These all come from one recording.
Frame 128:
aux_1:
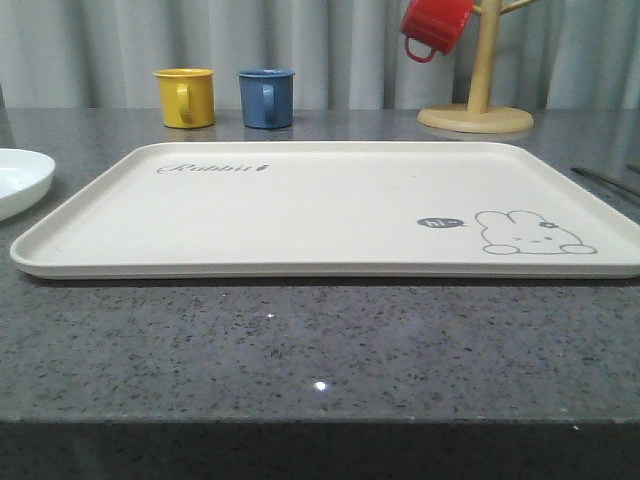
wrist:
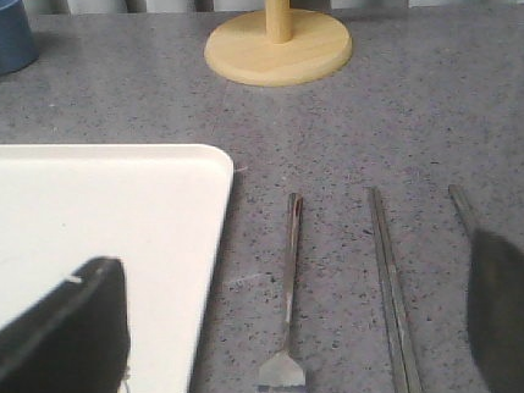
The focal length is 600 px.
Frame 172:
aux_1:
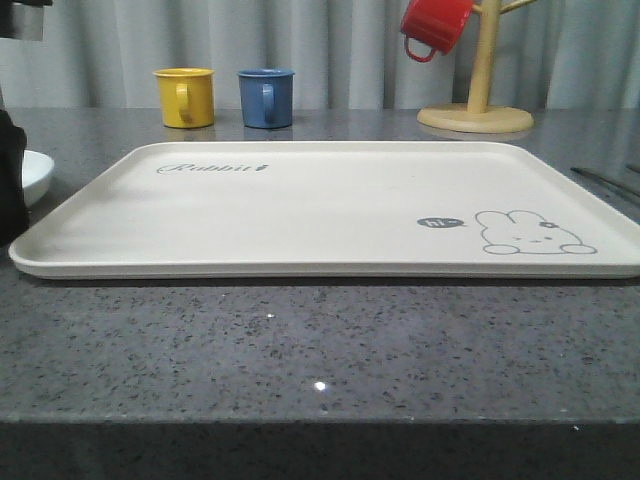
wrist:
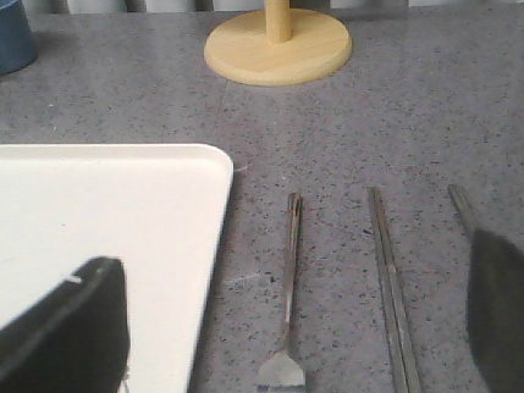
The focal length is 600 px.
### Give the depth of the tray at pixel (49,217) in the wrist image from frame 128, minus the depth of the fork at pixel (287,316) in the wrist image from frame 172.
3 inches

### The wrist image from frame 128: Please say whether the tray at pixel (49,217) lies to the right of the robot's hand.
No

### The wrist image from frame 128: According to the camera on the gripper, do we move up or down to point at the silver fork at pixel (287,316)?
Down

